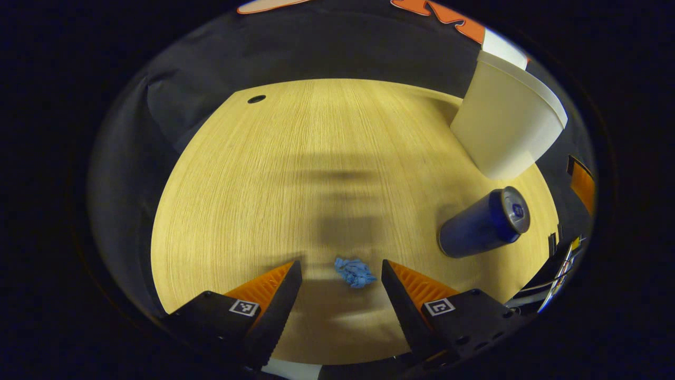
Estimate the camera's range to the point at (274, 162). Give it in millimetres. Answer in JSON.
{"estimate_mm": 225}
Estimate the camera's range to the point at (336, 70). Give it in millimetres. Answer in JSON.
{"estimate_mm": 371}
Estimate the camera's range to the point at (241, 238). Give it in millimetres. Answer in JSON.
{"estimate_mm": 169}
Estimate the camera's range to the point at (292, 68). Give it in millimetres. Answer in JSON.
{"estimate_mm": 347}
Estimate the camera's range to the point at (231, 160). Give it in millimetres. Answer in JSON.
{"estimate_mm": 228}
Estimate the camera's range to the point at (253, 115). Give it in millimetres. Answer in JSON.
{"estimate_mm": 289}
